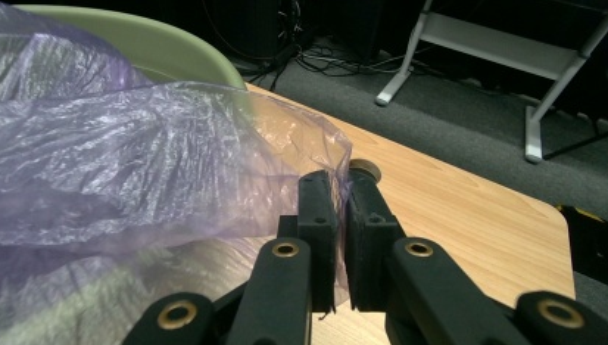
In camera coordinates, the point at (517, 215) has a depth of 1.3 ft.
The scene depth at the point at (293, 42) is 6.1 ft.
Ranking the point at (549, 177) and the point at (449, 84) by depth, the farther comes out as the point at (449, 84).
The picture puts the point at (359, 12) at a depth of 5.4 ft.
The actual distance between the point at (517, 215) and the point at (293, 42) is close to 5.6 ft.
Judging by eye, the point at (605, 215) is 4.3 ft from the camera.
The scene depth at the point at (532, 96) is 6.1 ft.
